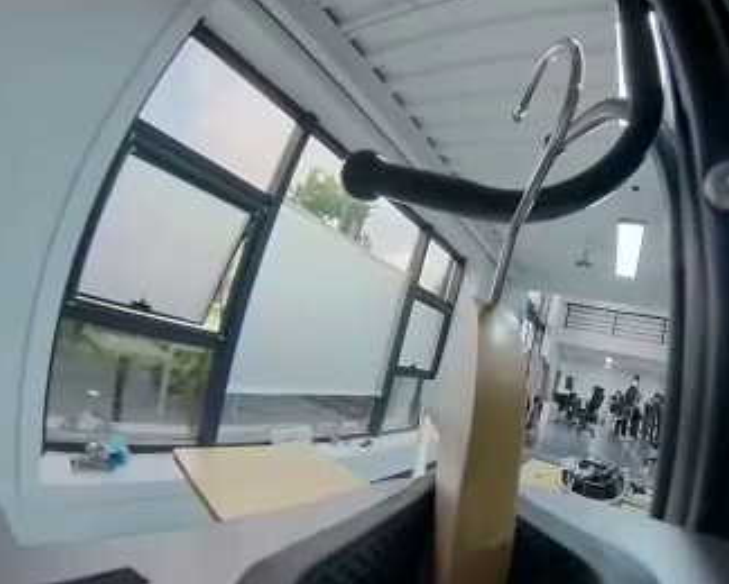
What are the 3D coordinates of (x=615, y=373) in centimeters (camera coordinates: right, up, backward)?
(354.1, -120.1, -389.5)

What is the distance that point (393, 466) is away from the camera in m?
2.995

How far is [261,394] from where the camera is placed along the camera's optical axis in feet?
7.994

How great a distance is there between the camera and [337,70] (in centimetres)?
183.8

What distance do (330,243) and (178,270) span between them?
1132 mm

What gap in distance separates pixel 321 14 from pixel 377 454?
3.330m

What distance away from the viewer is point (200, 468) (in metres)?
1.094

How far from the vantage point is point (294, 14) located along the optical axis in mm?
1520

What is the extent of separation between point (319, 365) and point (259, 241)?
115.6cm

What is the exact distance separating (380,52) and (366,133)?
1.792 ft

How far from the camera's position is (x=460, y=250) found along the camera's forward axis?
4021 mm

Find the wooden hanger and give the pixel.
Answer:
[476,445]

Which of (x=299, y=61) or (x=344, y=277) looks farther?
(x=344, y=277)

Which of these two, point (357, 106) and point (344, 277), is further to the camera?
point (344, 277)

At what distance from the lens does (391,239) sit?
3.209 meters

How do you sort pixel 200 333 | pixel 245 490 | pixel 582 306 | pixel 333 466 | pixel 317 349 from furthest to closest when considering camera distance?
pixel 582 306 → pixel 317 349 → pixel 200 333 → pixel 333 466 → pixel 245 490

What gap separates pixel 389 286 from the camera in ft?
10.848

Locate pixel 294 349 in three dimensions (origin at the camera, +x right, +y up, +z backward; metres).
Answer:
(-0.528, -0.424, -2.601)
